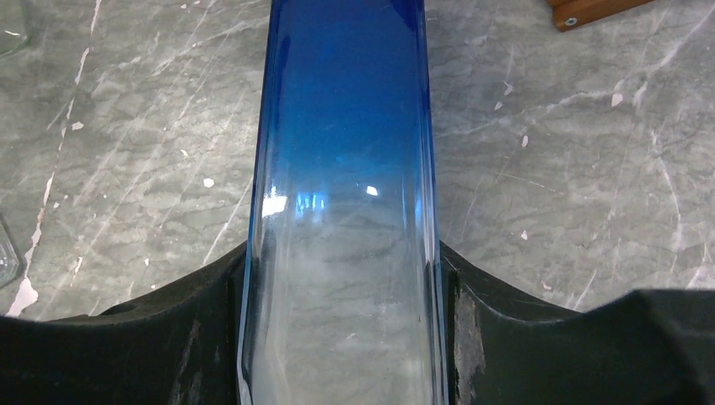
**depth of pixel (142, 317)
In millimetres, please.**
Around 69 millimetres.

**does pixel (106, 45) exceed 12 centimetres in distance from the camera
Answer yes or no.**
yes

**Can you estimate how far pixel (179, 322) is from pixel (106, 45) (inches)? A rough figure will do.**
Close to 12 inches.

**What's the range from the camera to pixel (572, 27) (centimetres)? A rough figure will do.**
Roughly 27 centimetres from the viewpoint.

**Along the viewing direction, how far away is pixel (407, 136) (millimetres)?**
122 millimetres.

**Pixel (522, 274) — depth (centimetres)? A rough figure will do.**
The depth is 24 centimetres.

